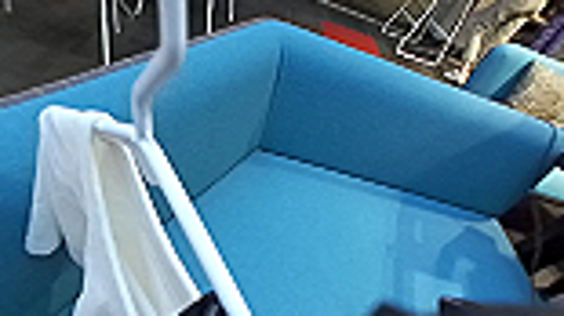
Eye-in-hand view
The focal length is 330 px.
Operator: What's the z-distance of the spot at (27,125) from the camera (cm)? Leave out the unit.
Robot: 35.0
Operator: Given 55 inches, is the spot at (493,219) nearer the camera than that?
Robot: yes
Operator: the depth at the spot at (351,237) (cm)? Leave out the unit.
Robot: 84.0
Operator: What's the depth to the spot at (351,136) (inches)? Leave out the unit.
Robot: 36.9
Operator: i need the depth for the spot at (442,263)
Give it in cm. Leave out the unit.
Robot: 88.5
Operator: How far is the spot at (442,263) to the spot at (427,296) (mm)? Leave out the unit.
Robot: 130
